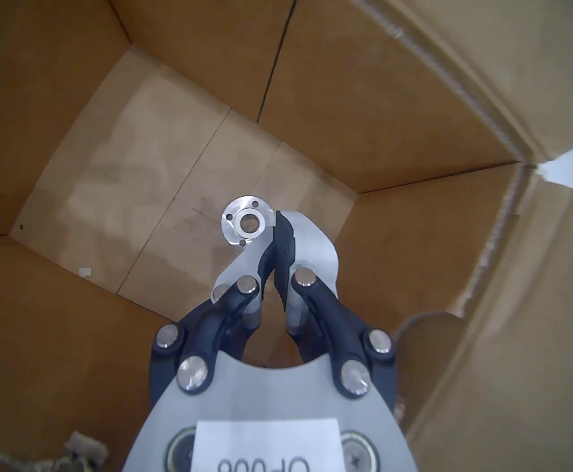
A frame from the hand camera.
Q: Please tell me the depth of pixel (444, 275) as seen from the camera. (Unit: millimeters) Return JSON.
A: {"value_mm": 114}
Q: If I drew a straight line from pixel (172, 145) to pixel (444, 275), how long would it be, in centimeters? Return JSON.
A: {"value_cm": 24.5}
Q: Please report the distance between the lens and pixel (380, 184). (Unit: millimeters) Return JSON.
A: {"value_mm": 207}
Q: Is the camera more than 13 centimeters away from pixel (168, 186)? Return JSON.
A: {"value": true}
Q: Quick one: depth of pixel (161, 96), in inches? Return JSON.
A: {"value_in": 8.1}
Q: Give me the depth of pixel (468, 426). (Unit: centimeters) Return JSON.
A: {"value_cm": 7.8}
